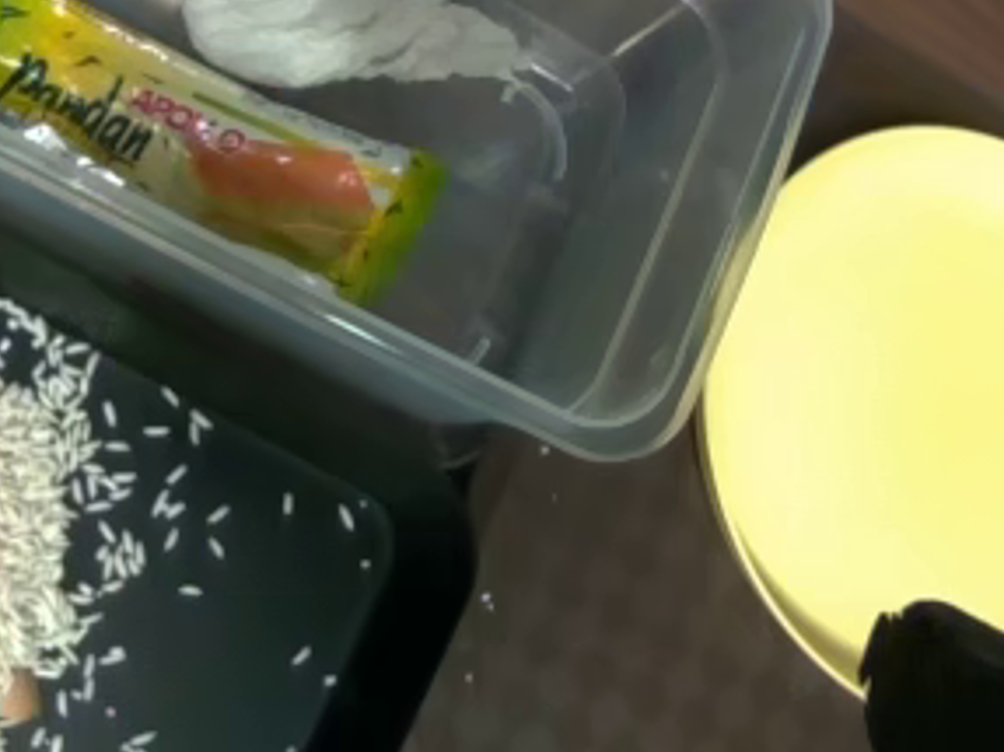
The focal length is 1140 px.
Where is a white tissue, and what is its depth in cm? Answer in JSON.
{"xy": [295, 19], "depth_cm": 30.3}
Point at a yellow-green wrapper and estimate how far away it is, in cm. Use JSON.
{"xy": [320, 194], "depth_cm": 31.0}
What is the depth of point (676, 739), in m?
0.325
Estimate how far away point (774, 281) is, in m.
0.356
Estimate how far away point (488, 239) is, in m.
0.335
